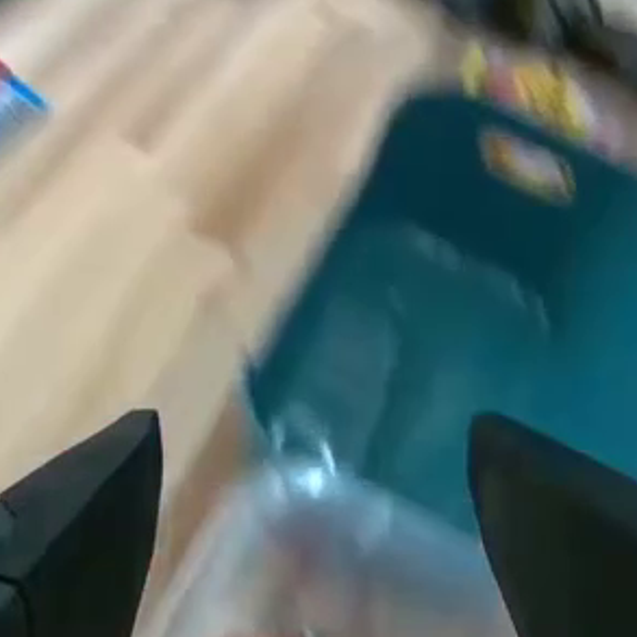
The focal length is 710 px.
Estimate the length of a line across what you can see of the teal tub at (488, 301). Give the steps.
Physical size ≈ 23.4 cm
Edge pixels: (422, 505), (569, 142)
Size in pixels = sqrt((569 - 422)^2 + (505 - 142)^2) = 392 px
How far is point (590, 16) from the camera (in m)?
0.637
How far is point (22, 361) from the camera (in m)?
0.410
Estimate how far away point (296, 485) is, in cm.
24.8
